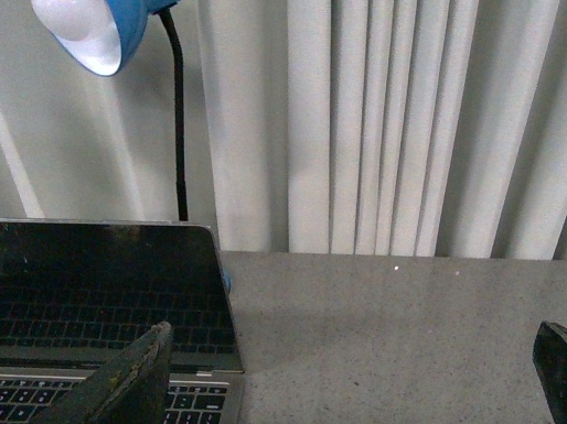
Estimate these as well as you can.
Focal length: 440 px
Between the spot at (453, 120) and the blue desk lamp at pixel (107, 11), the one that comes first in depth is the blue desk lamp at pixel (107, 11).
